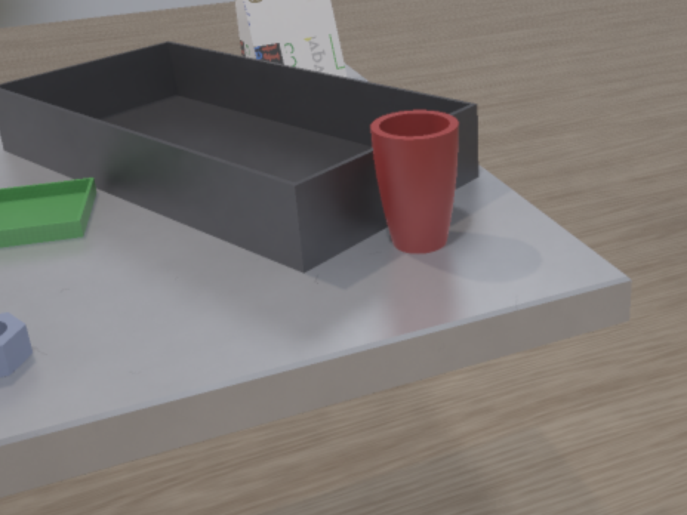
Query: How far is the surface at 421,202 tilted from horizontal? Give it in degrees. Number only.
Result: 83
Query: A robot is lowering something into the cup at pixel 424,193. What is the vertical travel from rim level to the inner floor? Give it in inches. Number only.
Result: 2.8
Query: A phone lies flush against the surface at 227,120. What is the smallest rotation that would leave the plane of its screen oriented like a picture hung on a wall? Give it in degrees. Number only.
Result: 90
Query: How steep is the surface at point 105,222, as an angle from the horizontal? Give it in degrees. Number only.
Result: 0
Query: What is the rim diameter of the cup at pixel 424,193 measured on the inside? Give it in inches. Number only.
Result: 1.6
